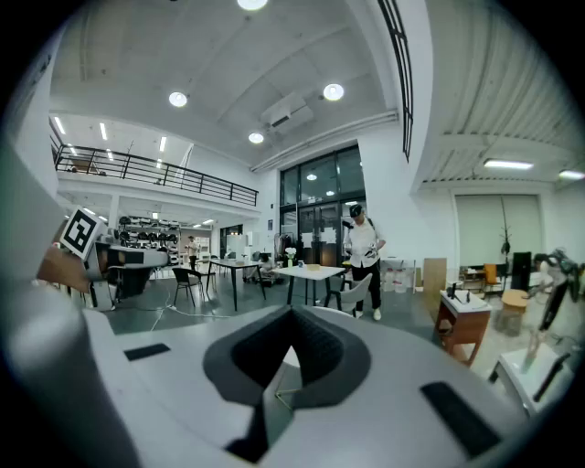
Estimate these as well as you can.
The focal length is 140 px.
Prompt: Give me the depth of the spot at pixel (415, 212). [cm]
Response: ~280 centimetres

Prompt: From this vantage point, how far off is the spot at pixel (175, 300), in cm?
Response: ~187 centimetres

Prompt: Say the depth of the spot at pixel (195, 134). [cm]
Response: ~371 centimetres

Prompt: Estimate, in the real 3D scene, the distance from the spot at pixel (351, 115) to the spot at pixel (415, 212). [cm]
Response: ~357 centimetres

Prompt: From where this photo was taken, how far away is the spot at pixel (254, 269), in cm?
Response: ~369 centimetres

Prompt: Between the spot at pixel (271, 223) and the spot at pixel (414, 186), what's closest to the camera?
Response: the spot at pixel (414, 186)

